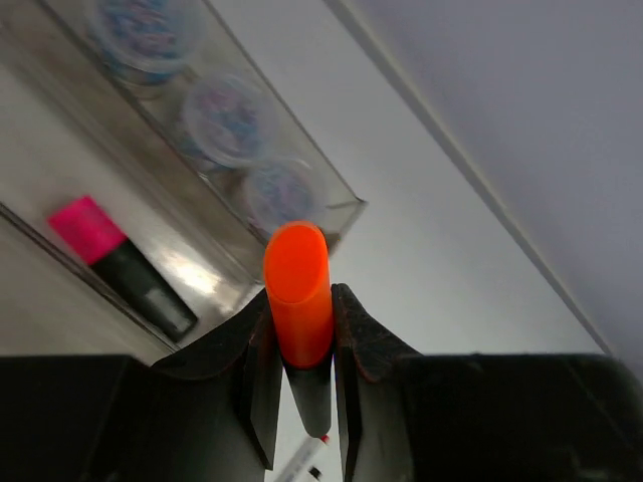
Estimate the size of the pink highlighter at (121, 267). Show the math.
Actual span ≈ 10.2 cm
Edge pixels: (65, 206), (184, 334)
Apparent span = √((184 − 65)² + (334 − 206)²) = 175 px
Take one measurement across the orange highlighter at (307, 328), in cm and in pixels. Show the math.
Actual span ≈ 1.5 cm
Edge pixels: (276, 331), (332, 327)
Apparent span = √((332 − 276)² + (331 − 327)²) = 56 px
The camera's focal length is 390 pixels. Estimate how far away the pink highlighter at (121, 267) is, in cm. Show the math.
Depth = focal length × actual span ÷ apparent span = 390 × 10.2 ÷ 175 = 22.7 cm
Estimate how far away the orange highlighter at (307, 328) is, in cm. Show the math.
Depth = focal length × actual span ÷ apparent span = 390 × 1.5 ÷ 56 = 10.4 cm
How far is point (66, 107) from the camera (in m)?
0.231
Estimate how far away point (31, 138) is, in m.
0.220
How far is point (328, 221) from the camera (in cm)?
28.1
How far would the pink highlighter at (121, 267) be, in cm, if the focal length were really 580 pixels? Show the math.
Depth = focal length × actual span ÷ apparent span = 580 × 10.2 ÷ 175 = 33.8 cm
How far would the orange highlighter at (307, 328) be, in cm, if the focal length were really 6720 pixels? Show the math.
Depth = focal length × actual span ÷ apparent span = 6720 × 1.5 ÷ 56 = 180.0 cm
